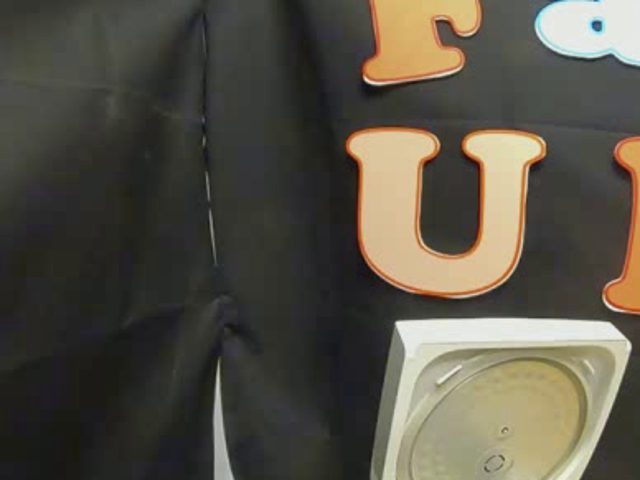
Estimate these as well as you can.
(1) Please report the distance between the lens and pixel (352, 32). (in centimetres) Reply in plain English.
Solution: Relative to the camera, pixel (352, 32) sits at a depth of 87.6 centimetres.
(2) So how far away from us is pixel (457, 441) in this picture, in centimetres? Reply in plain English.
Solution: Pixel (457, 441) is at a depth of 36.6 centimetres.
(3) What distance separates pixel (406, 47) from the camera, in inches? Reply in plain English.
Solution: The distance from the camera to pixel (406, 47) is 32.9 inches.
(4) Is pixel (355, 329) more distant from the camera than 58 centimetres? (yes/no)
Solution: Yes
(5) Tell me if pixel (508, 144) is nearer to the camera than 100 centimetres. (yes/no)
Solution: Yes
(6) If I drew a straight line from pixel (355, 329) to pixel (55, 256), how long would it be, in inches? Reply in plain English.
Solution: Pixel (355, 329) and pixel (55, 256) sit about 19.5 inches from each other.
